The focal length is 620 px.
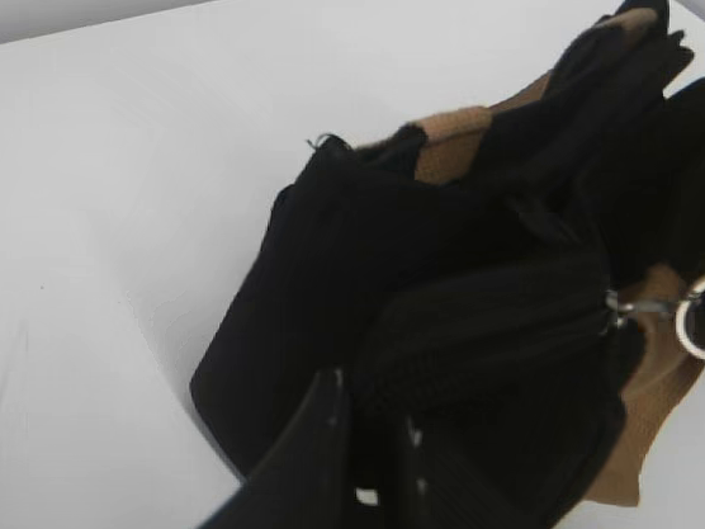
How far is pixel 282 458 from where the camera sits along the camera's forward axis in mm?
87

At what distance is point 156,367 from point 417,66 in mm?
318

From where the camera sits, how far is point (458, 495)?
3.04 inches

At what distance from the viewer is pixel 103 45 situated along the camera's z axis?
1.376 feet

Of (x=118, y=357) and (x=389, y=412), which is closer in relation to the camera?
(x=389, y=412)

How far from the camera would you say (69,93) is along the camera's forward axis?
389 millimetres

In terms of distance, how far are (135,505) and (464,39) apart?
1.436 ft

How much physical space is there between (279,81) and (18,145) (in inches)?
6.89

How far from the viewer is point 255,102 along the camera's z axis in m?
0.429

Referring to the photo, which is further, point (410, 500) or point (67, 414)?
point (67, 414)

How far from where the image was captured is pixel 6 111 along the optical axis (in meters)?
0.369

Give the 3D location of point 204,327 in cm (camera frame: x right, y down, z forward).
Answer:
(-7.8, 3.3, 33.0)

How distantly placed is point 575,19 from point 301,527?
0.625 metres

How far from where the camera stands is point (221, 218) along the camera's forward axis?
0.369 metres

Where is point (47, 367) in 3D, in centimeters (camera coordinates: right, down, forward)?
(-14.2, 4.8, 29.5)

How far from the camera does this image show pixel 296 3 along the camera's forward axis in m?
0.500

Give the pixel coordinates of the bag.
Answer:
(330, 259)

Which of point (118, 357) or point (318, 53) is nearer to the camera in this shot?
point (118, 357)
